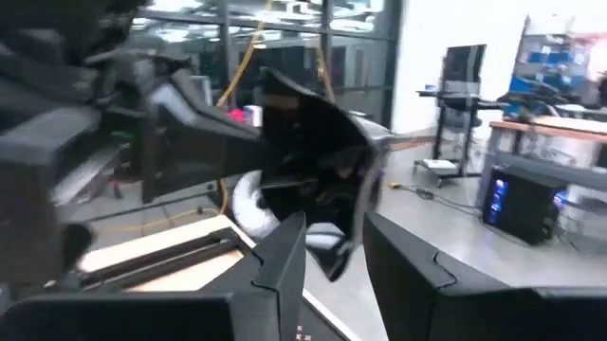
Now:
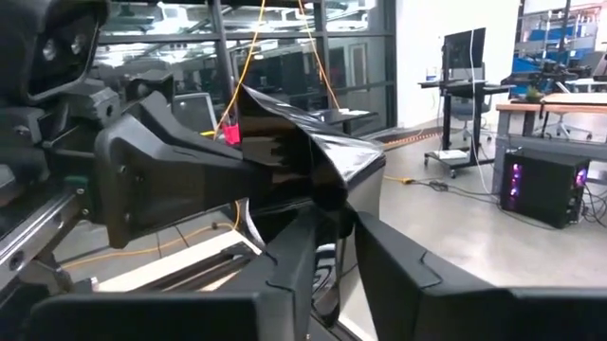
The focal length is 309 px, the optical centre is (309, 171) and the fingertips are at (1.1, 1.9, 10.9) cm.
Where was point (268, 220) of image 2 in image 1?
[278, 194]
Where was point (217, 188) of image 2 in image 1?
[235, 159]
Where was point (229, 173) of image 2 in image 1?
[248, 146]
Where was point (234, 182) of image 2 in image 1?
[250, 155]
